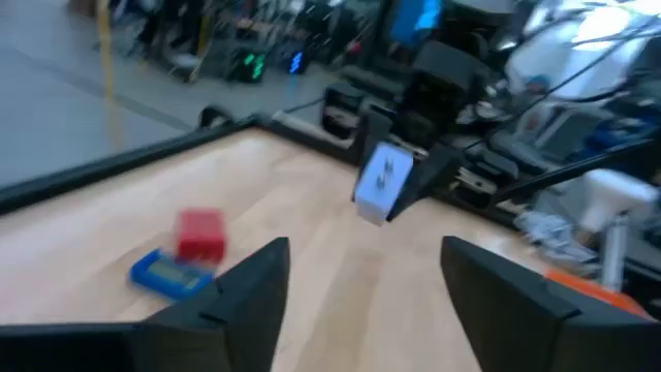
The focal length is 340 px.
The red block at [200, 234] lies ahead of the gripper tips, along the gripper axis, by 7.8 inches.
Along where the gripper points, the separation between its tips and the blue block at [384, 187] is 3.8 inches.
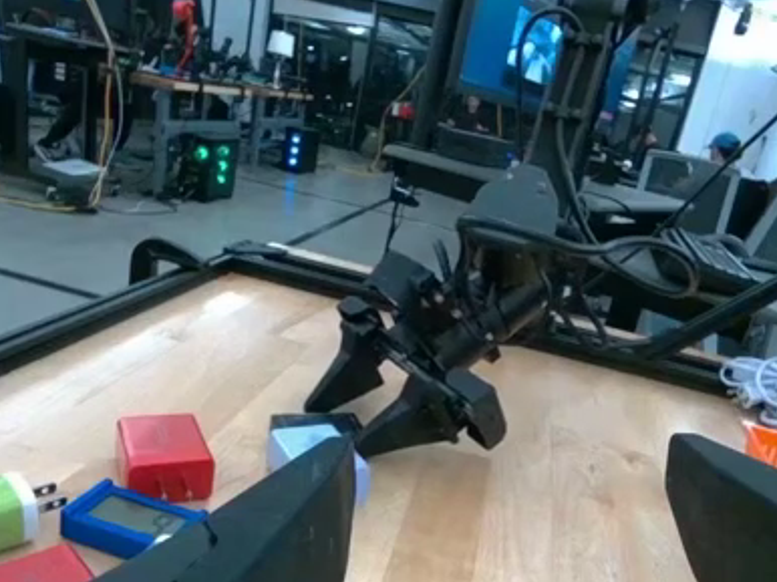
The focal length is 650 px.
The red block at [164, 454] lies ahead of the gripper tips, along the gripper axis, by 8.9 inches.
